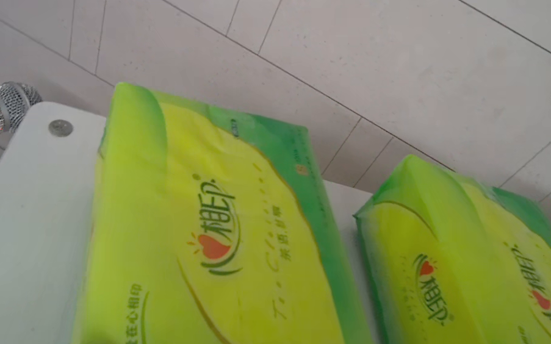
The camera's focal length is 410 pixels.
<question>Need depth of pixel (x=47, y=47) from the camera. Tell me briefly.</question>
<answer>The camera is separated from pixel (x=47, y=47) by 49 cm.</answer>
<question>Give me the depth of pixel (x=228, y=280). Tell me briefly.</question>
<answer>The range from the camera to pixel (x=228, y=280) is 13 cm.</answer>
<question>What's farther from the viewpoint: pixel (x=458, y=310) or pixel (x=465, y=146)? Tell me briefly.</question>
<answer>Of pixel (x=458, y=310) and pixel (x=465, y=146), the more distant from the viewpoint is pixel (x=465, y=146).</answer>
